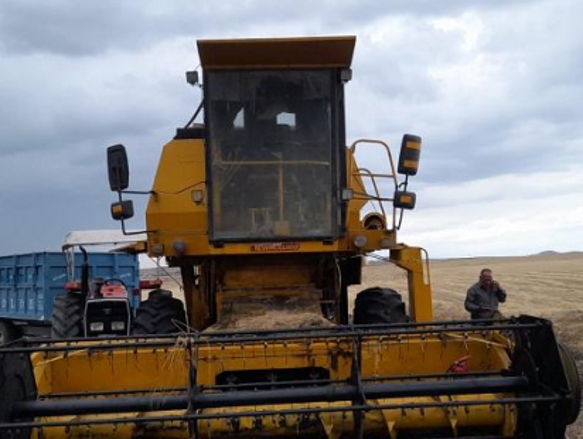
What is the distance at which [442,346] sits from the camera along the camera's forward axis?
6.23 metres

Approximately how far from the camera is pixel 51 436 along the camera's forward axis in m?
5.34

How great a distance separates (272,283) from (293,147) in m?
1.39

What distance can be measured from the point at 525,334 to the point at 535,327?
0.19m

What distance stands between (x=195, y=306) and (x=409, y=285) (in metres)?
2.34

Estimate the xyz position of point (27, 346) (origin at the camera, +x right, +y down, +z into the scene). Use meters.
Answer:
(-1.83, 0.88, 5.28)

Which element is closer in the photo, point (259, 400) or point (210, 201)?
point (259, 400)

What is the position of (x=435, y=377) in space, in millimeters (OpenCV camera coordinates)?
(1068, 1173, 5658)

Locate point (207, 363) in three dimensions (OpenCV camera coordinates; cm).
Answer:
(-66, 112, 595)

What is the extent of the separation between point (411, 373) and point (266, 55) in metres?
3.30

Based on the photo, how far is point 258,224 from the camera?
24.3 feet

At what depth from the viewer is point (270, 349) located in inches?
235

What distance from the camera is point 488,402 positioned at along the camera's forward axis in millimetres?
4942

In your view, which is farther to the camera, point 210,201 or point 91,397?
point 210,201

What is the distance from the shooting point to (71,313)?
954 cm

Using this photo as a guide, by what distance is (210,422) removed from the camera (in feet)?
17.4

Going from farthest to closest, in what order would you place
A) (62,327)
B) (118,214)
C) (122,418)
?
(62,327)
(118,214)
(122,418)

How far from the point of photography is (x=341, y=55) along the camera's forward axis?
745 centimetres

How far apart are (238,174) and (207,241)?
28.2 inches

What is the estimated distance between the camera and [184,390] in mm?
5381

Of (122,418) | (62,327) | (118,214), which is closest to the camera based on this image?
(122,418)

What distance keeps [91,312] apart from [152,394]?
4.00 m

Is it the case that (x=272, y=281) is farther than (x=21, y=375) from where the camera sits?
Yes
